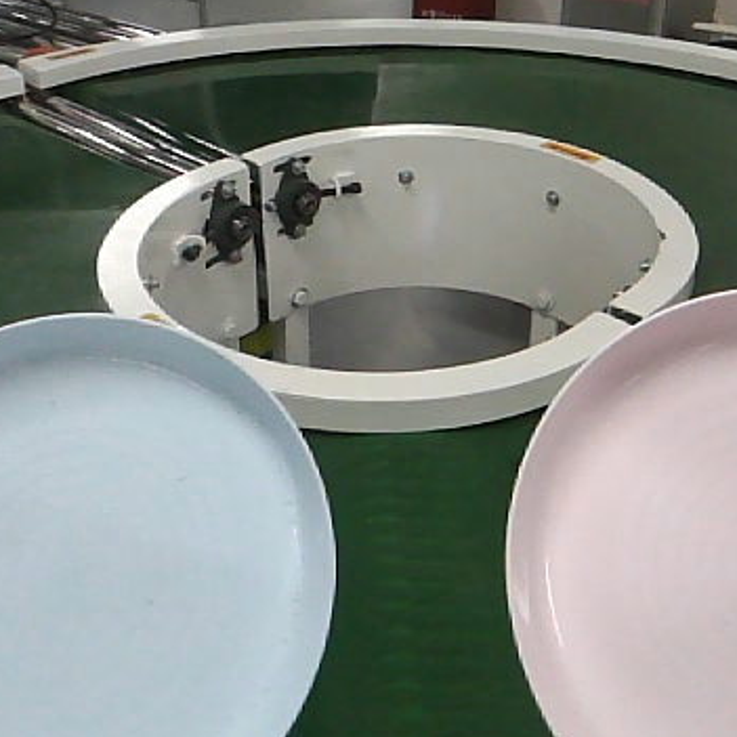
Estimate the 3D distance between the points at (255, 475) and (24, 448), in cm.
8.7
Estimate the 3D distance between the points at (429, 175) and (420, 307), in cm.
125.3
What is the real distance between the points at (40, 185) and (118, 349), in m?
0.96
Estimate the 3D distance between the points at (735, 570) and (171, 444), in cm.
20.8
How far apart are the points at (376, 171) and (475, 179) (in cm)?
13.1
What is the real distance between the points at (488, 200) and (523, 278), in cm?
11.5
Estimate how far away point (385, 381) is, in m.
0.85
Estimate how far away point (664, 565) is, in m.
0.35
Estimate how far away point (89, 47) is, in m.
1.70
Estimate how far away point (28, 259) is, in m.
1.12
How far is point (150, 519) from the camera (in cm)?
38.5
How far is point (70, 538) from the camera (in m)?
0.38
